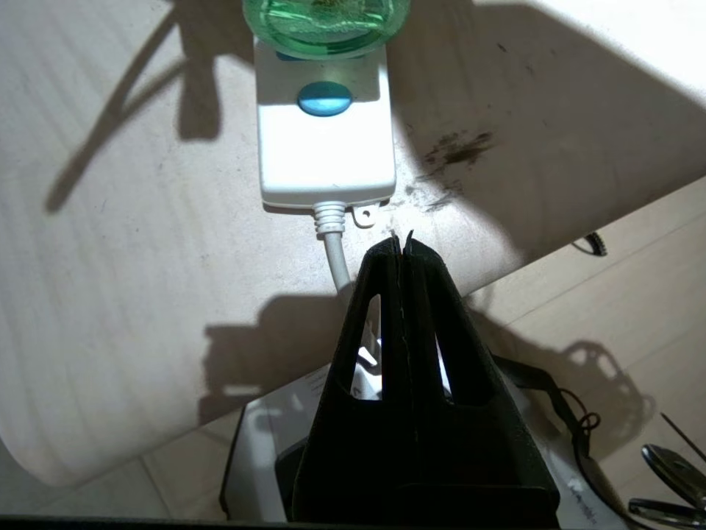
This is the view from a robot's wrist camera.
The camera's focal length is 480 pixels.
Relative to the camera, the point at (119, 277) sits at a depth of 212 mm.
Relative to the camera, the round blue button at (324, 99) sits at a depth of 188 mm.
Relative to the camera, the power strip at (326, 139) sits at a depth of 192 mm.
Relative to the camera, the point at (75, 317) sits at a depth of 208 mm.
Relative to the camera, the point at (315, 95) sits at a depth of 188 mm.
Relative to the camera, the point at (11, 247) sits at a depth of 208 mm.
